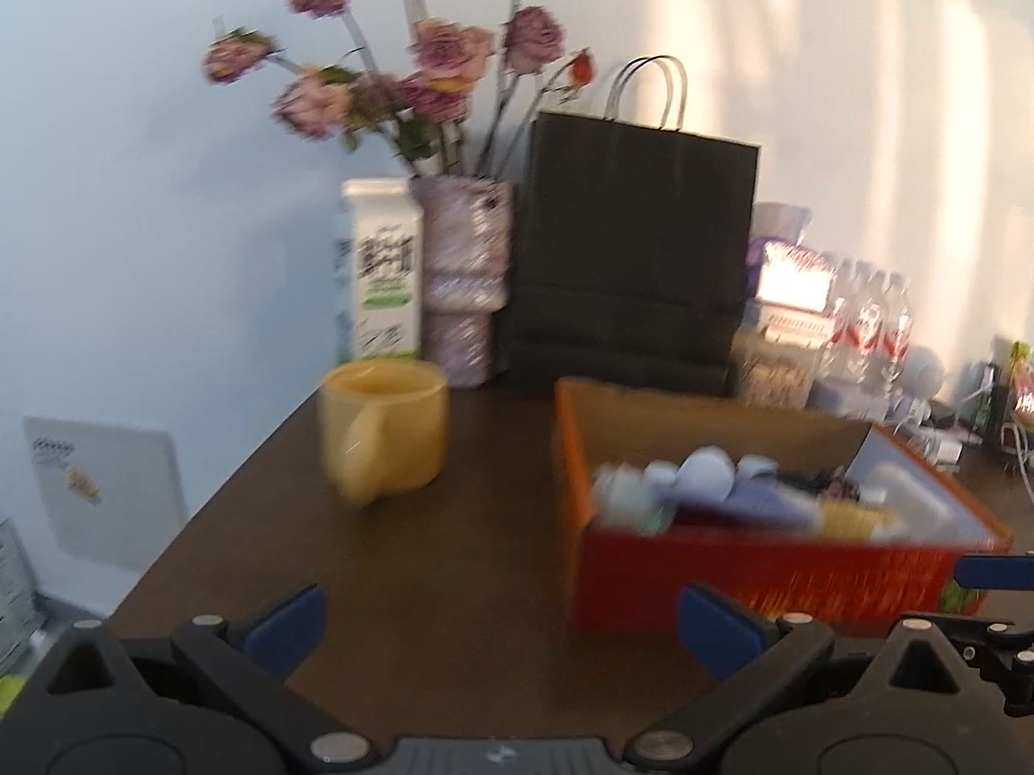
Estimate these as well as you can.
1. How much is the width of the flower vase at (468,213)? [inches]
roughly 3.6 in
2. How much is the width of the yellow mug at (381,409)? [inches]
roughly 3.8 in
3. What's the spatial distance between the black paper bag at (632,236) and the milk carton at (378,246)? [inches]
The distance is about 10.7 in.
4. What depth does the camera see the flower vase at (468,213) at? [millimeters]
The camera is 547 mm from the flower vase at (468,213).
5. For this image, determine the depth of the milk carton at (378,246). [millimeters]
519 mm.
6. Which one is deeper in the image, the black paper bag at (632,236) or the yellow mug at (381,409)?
It's the black paper bag.
